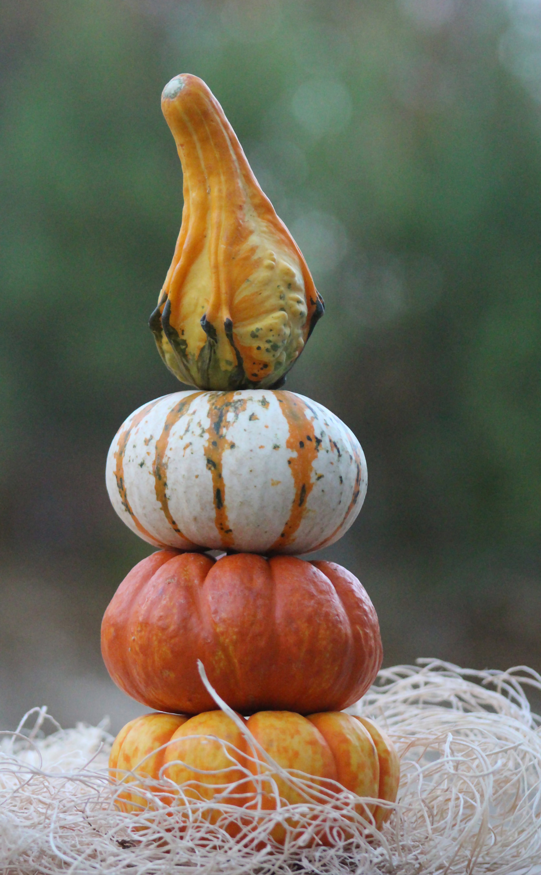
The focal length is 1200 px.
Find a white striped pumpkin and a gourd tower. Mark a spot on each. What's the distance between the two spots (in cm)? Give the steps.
White striped pumpkin: at (236, 471), depth ~ 37.3 cm
Gourd tower: at (238, 515), depth ~ 37.7 cm
Difference in the image plane ~ 1.4 cm
Depth difference = 37.7 - 37.3 = 0.4 cm
Distance = sqrt(difference in the image plane**2 + depth difference**2) = sqrt(1.4**2 + 0.4**2) = 1.5 cm
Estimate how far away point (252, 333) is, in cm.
39.2
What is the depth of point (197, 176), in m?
0.395
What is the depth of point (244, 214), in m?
0.397
